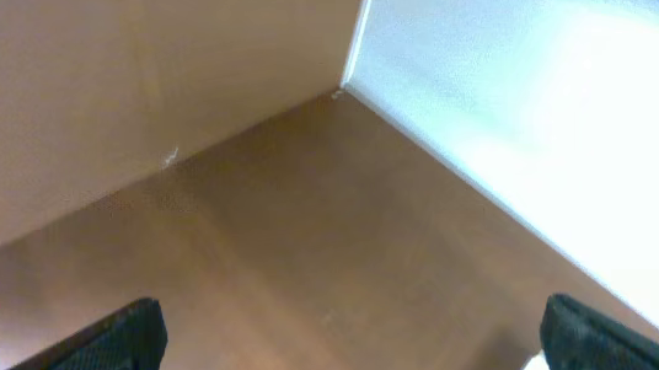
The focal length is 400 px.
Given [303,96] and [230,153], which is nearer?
[230,153]

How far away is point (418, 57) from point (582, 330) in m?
0.700

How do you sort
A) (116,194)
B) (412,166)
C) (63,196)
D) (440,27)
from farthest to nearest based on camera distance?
1. (412,166)
2. (440,27)
3. (116,194)
4. (63,196)

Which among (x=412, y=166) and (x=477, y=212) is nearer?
(x=477, y=212)

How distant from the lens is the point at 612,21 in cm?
46.7

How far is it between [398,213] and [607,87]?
35.0 centimetres

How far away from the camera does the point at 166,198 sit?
2.025 ft

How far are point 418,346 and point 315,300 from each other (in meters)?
0.151

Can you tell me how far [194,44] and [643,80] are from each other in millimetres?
581

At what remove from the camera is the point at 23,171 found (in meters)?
0.492

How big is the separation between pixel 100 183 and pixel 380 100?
52.7 cm

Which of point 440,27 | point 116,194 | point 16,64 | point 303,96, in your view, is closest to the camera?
point 16,64

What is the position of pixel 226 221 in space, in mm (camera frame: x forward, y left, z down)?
(607, 152, 55)

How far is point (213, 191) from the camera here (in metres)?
0.637

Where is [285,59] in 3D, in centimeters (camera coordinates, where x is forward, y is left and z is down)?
(68.2, 7.3, -21.4)

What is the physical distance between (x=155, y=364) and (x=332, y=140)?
663 mm

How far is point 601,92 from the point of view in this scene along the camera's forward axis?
0.515 metres

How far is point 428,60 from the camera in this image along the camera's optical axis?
27.70 inches

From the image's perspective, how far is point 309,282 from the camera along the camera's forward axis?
56.5 cm

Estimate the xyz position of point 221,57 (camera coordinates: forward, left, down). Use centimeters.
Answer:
(58.3, 15.4, -18.5)

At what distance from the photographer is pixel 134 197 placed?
24.07 inches

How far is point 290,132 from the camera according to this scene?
0.743 meters

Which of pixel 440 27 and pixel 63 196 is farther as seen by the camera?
pixel 440 27
